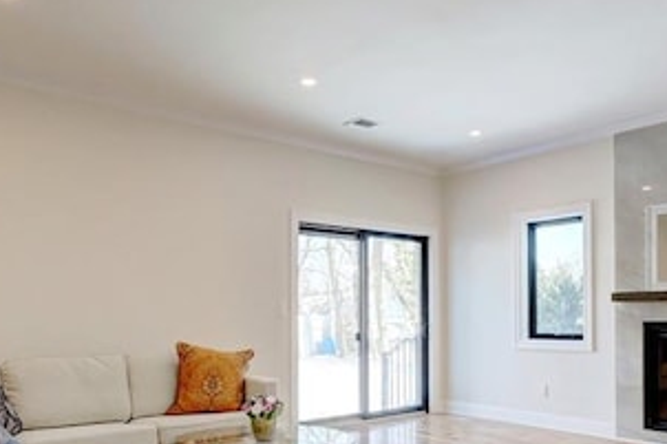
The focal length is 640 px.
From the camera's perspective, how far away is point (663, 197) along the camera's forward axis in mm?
5158

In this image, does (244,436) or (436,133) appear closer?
(244,436)

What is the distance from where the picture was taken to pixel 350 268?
6428 mm

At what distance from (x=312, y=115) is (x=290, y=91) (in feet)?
1.90

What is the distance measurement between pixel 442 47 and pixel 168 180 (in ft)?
7.91

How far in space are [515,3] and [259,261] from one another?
3.06 metres

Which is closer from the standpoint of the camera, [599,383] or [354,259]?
[599,383]

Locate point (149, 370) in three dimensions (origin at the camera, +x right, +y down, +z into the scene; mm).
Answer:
(-1293, 1062, 4492)

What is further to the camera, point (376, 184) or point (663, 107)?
point (376, 184)

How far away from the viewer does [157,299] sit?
196 inches

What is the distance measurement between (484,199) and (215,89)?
3.22m

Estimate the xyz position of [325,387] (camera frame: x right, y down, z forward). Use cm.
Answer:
(-6, 164, 610)

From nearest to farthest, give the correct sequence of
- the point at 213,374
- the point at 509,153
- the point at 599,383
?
the point at 213,374, the point at 599,383, the point at 509,153

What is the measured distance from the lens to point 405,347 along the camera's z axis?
6.79 metres

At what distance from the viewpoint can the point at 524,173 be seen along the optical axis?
6.36m

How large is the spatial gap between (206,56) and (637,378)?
13.8ft

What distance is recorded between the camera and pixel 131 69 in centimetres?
446

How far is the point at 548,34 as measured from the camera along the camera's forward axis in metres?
3.82

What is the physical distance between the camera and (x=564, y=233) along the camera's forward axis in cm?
600

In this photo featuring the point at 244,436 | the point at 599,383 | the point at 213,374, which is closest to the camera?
the point at 244,436

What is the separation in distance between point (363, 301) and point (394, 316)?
509mm

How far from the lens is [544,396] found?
5867mm

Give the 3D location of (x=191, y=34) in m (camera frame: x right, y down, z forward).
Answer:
(-0.80, -1.04, 3.91)
